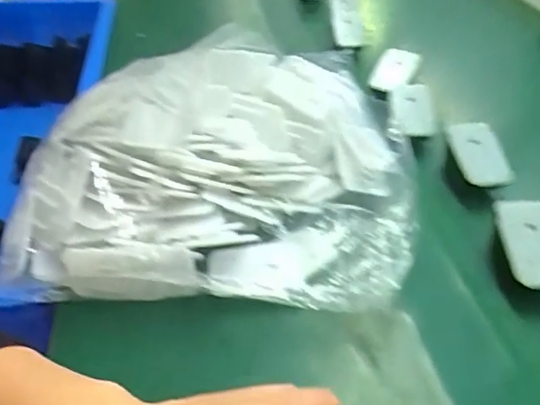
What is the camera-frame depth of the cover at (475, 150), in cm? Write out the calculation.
Edge pixels: (464, 122), (494, 187)
Real size across the view ≈ 6.4 cm
Size in the image = √((494 − 464)² + (187 − 122)²) = 72 px
Focal length ≈ 490 px
Depth = focal length × real size / size in the image = 490 × 6.4 / 72 = 43.6 cm
